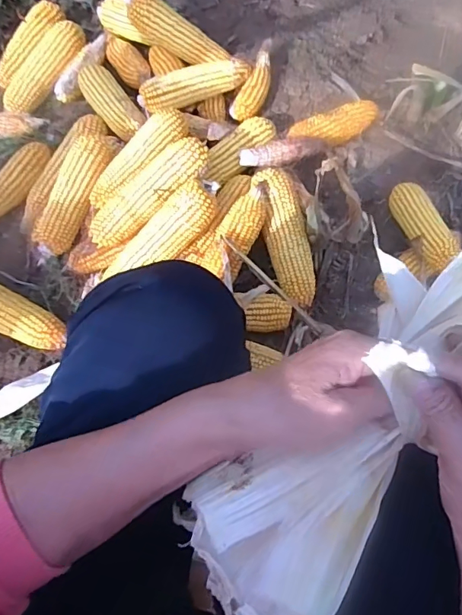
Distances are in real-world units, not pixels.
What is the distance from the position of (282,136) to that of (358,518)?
0.660 metres

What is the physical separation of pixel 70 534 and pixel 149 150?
1.884ft

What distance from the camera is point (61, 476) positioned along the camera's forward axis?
11.36 inches

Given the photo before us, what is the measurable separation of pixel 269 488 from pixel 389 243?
0.599m

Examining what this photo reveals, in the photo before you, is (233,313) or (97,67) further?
(97,67)

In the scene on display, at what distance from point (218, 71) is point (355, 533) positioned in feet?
2.420

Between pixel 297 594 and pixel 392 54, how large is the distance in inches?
38.29

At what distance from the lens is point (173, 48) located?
2.735ft

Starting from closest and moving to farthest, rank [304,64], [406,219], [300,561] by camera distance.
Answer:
1. [300,561]
2. [406,219]
3. [304,64]

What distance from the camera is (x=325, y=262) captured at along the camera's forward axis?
747mm

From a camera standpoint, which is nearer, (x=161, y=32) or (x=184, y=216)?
(x=184, y=216)

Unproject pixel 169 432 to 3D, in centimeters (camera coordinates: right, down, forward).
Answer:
(-3.5, 7.3, 28.0)

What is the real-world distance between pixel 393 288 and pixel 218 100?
1.956ft

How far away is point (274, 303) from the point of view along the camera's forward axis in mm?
692

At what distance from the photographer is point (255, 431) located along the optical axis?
271mm

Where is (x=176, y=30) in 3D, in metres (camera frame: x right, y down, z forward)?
(-0.091, -0.477, 0.815)

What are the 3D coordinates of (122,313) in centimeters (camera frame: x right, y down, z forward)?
(-7.8, 0.5, 35.3)

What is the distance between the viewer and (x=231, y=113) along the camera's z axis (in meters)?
0.829

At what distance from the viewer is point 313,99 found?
84.4cm

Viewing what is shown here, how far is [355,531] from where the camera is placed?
0.286 meters

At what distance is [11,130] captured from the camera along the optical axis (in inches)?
34.25

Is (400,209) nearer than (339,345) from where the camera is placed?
No

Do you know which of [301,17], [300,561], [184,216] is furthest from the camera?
[301,17]
